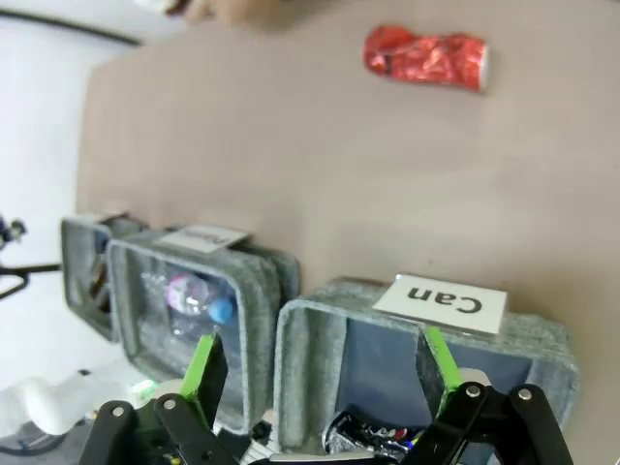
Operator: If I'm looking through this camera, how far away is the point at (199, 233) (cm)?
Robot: 47.6cm.
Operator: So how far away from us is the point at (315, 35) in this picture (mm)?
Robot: 390mm.
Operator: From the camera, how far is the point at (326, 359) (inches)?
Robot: 15.5in.
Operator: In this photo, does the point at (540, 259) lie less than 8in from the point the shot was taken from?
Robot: Nope.
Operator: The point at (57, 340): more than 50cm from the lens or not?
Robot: Yep.
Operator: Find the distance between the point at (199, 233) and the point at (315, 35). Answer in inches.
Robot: 12.1in.
